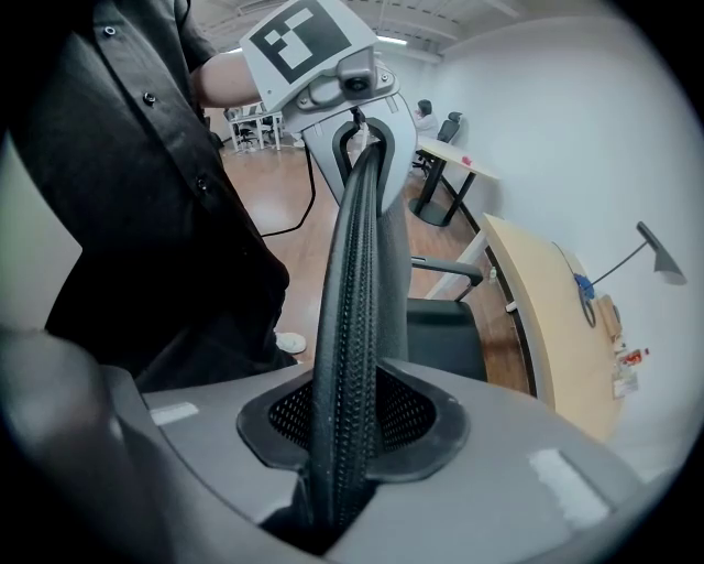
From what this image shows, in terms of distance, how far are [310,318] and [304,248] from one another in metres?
0.635

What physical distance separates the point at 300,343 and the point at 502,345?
157.3 cm

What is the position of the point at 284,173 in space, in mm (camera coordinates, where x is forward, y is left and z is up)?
(2196, 1065, 1575)

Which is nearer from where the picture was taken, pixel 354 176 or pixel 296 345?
pixel 354 176

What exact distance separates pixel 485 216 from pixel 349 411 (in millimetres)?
817

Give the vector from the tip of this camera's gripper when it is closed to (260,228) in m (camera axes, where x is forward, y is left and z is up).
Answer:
(1.402, 0.937, 0.535)

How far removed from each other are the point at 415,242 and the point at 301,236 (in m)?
1.106

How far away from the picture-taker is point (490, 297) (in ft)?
4.257

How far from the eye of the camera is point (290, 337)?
0.996m

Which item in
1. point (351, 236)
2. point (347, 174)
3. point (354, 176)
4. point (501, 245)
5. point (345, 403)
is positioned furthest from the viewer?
point (501, 245)

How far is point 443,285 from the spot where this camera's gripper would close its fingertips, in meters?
1.024

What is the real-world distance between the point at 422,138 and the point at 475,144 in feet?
3.520

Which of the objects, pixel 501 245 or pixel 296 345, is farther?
pixel 296 345

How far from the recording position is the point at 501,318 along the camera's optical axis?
1.184 meters

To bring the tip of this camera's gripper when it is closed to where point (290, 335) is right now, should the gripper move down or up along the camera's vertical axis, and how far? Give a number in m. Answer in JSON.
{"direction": "down", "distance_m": 0.329}

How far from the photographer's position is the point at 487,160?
1.504 m

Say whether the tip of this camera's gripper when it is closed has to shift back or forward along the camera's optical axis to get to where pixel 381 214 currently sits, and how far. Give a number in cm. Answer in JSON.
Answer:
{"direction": "forward", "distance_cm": 4.9}

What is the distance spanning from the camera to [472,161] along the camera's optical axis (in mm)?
1241

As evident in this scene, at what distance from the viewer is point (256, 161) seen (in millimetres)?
2497

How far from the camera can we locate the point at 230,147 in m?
3.055

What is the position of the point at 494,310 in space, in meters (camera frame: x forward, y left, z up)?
(1.228, -1.274, -0.305)

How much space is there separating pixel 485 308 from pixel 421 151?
8.916 feet

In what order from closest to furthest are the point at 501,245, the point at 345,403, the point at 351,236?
the point at 345,403
the point at 351,236
the point at 501,245

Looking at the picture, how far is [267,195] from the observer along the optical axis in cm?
183.4

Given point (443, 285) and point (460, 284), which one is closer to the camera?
point (443, 285)

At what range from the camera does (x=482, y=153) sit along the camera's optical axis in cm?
157.3

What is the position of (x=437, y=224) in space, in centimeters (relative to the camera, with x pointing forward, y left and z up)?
(179.0, -98.0, 61.6)
